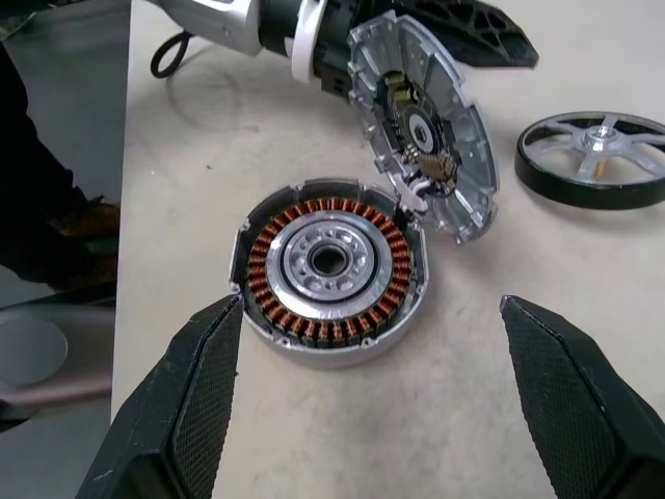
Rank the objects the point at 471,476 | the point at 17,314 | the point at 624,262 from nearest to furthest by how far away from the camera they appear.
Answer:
1. the point at 471,476
2. the point at 624,262
3. the point at 17,314

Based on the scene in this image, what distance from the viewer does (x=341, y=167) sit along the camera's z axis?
0.240m

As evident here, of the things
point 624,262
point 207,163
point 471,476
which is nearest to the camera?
point 471,476

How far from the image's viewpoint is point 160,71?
0.989 feet

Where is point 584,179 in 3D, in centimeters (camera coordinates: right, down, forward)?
(12.7, -3.5, 20.2)

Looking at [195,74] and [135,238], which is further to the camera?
[195,74]

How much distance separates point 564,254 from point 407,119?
0.112m

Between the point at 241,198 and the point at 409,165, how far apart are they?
0.102m

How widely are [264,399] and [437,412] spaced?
7.3 cm

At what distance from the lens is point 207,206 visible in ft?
0.758

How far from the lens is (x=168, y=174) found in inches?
9.67

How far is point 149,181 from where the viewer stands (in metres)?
0.243

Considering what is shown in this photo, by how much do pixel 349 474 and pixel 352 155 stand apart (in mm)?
167

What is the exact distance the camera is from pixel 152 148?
258 mm

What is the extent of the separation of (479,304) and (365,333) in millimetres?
61

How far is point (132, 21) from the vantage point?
0.341 m

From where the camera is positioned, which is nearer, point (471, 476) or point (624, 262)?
point (471, 476)

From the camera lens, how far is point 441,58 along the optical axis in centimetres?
11.2

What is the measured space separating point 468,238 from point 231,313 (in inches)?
3.69

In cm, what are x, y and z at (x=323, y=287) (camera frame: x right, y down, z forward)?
(-0.2, 1.6, 17.7)

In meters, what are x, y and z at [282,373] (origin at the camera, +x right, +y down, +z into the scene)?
(-0.020, 0.055, 0.183)

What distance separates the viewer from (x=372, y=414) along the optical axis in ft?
0.561

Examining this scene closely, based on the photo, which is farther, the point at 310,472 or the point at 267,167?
the point at 267,167
